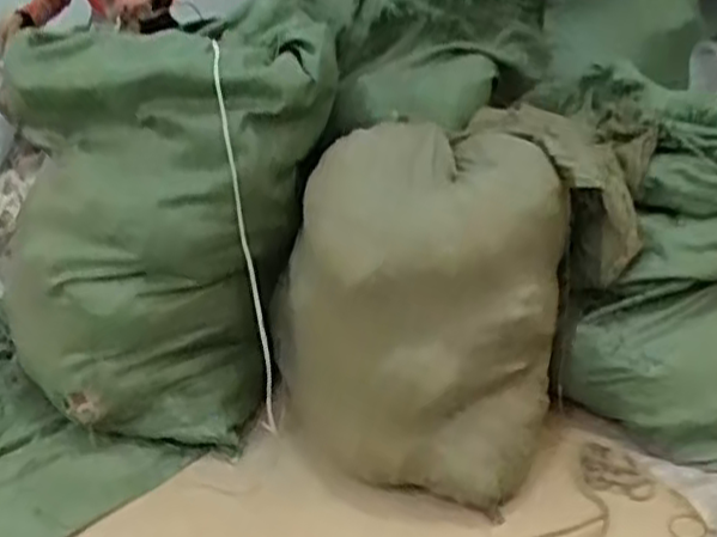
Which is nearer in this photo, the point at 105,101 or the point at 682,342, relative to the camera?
the point at 682,342

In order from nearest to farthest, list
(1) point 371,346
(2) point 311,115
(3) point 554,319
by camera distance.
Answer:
1. (1) point 371,346
2. (3) point 554,319
3. (2) point 311,115

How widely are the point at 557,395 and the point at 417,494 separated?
0.923ft

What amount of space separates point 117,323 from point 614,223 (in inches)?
29.87

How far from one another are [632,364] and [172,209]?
2.333ft

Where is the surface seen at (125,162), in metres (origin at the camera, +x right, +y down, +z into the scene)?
(-0.355, -0.162, 1.287)

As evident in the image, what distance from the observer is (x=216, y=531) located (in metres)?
1.26

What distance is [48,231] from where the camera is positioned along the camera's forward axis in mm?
1399

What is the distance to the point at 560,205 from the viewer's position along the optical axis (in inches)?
45.46

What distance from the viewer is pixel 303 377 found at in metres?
1.29

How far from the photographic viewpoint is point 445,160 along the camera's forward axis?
1.25 m

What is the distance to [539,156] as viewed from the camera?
1216mm

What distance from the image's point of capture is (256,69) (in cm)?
126.8

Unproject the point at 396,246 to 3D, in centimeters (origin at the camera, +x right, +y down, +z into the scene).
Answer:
(4.6, -2.6, 101.8)

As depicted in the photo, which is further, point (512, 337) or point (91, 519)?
point (91, 519)

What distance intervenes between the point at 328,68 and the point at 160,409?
0.65m

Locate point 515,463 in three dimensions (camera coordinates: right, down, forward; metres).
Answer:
(0.216, 0.268, 1.161)

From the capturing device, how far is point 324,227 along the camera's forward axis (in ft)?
3.80

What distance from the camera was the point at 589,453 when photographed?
1.21 metres

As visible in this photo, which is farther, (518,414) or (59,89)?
(59,89)

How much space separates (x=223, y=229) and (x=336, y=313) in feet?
0.80

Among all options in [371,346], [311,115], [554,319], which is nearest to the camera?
[371,346]

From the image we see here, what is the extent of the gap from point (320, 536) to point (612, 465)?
16.65 inches
